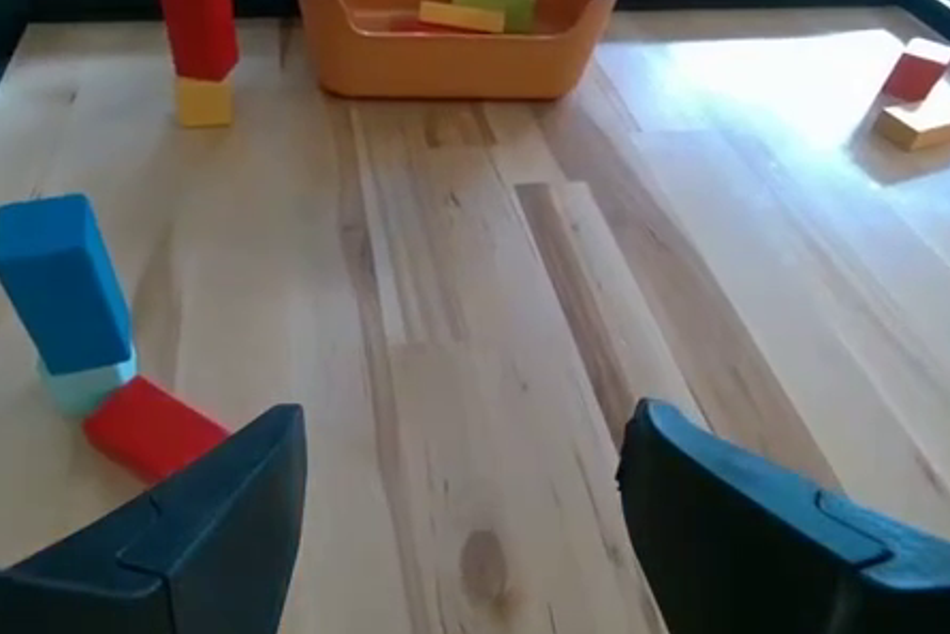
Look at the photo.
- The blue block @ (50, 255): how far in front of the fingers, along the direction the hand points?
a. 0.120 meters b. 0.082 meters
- a.
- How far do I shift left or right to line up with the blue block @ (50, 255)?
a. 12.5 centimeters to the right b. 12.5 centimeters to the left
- b.
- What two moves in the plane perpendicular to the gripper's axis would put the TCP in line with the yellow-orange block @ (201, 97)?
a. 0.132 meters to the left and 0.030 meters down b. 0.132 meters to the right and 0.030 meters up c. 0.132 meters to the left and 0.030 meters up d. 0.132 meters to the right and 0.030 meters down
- c.
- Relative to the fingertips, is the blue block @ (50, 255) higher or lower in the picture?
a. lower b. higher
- b.
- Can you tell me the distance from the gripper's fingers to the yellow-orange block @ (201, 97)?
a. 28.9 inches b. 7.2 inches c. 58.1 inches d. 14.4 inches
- d.
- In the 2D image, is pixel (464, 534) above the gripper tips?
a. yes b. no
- b.
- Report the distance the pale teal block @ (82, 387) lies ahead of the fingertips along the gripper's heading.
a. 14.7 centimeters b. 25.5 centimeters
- a.
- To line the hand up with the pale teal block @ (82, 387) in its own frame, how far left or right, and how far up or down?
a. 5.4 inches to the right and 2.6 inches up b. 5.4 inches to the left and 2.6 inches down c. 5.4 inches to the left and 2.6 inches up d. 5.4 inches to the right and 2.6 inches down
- b.
